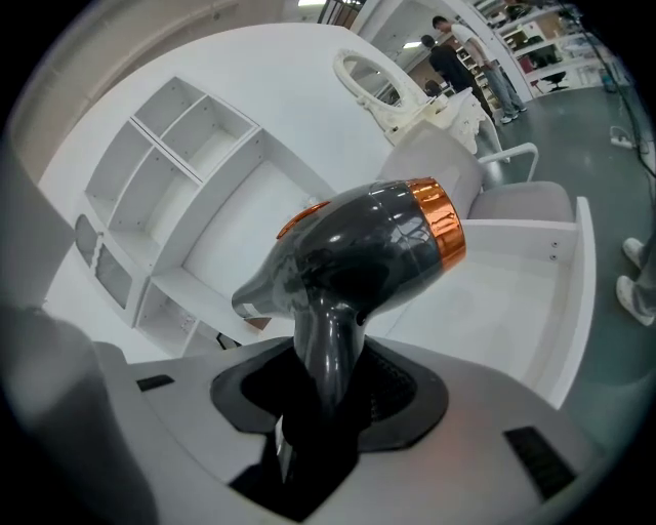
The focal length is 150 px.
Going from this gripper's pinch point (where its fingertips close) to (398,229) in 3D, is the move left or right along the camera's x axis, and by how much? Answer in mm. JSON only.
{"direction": "right", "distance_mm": 41}

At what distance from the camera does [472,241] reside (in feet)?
0.843

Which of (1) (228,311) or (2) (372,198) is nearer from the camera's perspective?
(2) (372,198)

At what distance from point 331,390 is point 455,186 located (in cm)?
70.9

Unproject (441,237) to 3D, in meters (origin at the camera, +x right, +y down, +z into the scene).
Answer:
(0.059, -0.013, 0.071)

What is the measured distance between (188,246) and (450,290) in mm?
973

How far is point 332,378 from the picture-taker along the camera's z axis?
2.96 inches

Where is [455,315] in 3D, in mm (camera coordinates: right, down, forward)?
(241, 103, 240)

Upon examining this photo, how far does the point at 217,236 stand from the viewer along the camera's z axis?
2.179 feet

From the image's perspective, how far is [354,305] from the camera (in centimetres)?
8.7

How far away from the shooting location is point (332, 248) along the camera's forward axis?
0.078m

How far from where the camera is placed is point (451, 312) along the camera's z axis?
0.251 metres

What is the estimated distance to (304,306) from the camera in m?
0.091

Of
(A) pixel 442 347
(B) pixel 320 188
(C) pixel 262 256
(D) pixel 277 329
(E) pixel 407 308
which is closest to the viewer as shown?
(A) pixel 442 347

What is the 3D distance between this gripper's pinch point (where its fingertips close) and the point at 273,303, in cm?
4.2

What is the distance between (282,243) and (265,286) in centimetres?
3.6

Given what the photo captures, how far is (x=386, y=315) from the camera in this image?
0.322 m

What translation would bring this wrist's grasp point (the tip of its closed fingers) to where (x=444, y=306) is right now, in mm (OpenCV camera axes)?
(243, 39, 164)

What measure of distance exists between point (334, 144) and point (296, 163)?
16.01 inches

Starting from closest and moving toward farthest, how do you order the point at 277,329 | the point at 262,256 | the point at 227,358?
the point at 227,358 < the point at 277,329 < the point at 262,256

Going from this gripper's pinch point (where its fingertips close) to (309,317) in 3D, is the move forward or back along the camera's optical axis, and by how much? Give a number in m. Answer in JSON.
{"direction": "back", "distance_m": 0.019}

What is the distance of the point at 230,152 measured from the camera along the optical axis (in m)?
0.423

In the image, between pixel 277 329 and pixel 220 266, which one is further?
pixel 220 266

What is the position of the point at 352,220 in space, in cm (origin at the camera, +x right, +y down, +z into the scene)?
(1.1, -2.1, 7.6)

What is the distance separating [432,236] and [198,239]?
0.910 meters

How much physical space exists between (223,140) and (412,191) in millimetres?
979

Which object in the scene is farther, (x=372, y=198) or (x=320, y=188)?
(x=320, y=188)
